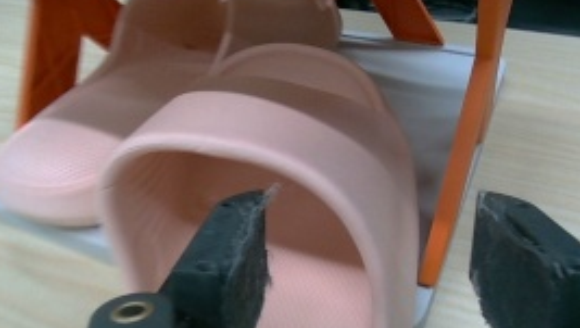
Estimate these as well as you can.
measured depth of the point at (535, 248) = 7.4 cm.
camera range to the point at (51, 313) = 20.7 cm.
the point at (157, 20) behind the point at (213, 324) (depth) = 24.5 cm.
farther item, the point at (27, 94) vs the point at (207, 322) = The point at (27, 94).
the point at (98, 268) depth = 22.6 cm.
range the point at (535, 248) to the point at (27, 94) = 27.7 cm.
